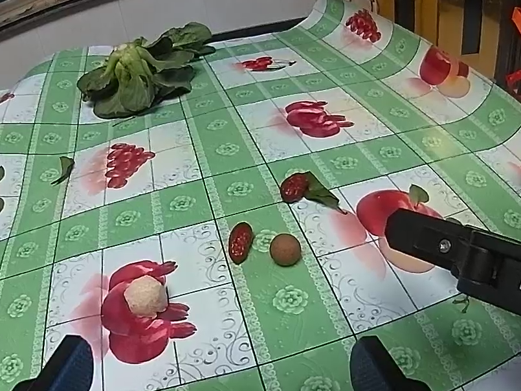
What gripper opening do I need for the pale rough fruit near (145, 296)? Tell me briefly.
It's about 2.7 cm across.
